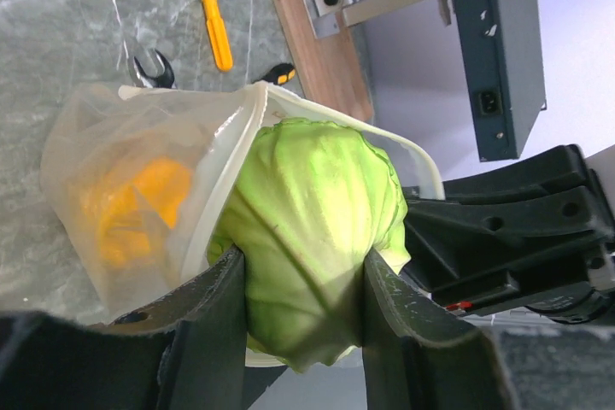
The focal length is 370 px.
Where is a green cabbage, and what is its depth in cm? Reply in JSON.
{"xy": [314, 208], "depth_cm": 11.9}
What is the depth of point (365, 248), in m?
0.127
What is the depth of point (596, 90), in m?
0.652
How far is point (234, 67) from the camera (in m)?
0.452
